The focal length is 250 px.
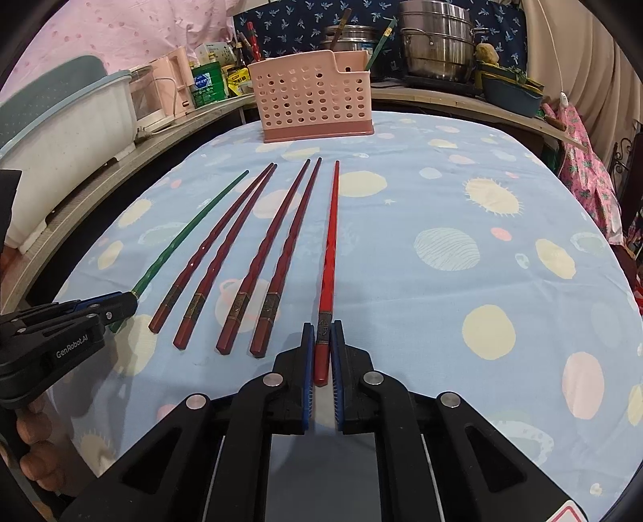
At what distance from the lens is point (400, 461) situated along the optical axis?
1.62 inches

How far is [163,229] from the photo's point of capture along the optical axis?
0.231 metres

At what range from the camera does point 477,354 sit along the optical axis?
107 millimetres

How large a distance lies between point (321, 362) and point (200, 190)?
26.8 cm

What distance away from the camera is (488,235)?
165 millimetres

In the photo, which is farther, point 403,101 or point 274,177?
point 403,101

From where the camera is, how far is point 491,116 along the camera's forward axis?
48.4cm

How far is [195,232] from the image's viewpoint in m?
0.214

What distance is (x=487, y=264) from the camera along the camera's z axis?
0.481 feet

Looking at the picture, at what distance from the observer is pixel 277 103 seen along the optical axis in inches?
12.83

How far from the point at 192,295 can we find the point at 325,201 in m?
0.137

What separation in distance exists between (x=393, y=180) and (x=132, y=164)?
15.83 inches

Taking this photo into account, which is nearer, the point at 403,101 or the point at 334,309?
the point at 334,309

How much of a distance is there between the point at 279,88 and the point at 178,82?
20.81 inches

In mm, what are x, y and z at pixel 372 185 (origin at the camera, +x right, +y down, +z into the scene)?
(48, -81, 228)

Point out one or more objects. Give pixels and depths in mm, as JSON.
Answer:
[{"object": "bright red chopstick", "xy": [330, 241], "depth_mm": 177}]

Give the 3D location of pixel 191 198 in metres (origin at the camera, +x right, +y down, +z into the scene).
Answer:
(-0.163, -0.088, 0.269)

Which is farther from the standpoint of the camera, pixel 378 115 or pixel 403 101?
pixel 403 101
